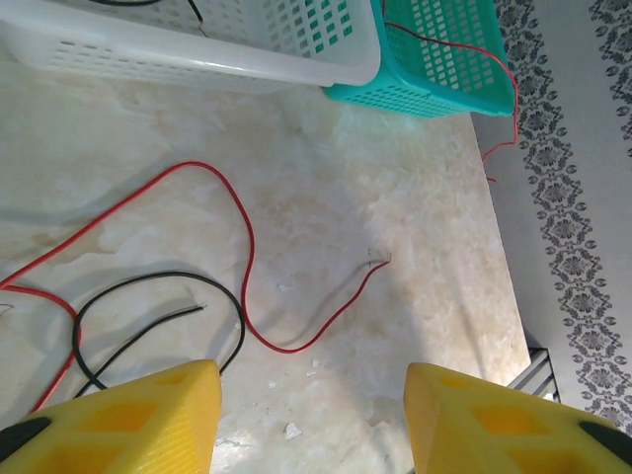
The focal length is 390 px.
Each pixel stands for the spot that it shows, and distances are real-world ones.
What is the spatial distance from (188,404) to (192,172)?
0.816ft

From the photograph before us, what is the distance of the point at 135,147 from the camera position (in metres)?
0.272

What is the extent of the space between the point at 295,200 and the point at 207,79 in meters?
0.126

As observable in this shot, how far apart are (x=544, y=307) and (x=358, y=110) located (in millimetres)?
474

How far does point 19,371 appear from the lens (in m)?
0.210

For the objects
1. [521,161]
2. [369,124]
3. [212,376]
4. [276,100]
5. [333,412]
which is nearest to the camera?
[212,376]

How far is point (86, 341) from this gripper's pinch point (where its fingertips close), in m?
0.196

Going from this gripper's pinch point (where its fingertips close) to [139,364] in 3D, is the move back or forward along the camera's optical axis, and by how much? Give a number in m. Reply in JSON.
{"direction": "forward", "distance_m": 0.155}

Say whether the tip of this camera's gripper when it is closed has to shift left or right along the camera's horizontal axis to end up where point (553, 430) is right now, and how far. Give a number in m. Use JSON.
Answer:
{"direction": "right", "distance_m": 0.039}

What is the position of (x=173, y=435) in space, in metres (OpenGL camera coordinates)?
(-0.023, -0.033, -0.065)

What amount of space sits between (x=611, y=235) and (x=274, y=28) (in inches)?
21.95

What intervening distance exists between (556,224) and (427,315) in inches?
12.83

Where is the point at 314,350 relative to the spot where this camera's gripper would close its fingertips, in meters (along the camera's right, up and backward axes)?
(0.004, -0.062, -0.247)

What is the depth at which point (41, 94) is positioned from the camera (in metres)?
0.241

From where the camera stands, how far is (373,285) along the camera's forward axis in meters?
0.405

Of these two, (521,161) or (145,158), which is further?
(521,161)

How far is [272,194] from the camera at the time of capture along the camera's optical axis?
0.341m

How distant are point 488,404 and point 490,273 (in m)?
0.555

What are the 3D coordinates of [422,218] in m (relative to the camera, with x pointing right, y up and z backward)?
(0.140, 0.027, -0.483)

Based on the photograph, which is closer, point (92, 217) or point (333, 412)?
point (92, 217)

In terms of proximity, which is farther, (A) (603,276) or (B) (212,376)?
(A) (603,276)

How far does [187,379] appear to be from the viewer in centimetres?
7.9

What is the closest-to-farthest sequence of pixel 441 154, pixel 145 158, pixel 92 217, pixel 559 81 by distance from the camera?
pixel 92 217
pixel 145 158
pixel 441 154
pixel 559 81

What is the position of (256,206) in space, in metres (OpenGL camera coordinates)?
(-0.045, 0.028, -0.329)

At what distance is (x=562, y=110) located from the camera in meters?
0.593

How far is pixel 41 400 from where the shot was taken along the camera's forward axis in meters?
0.213

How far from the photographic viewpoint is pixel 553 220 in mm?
621
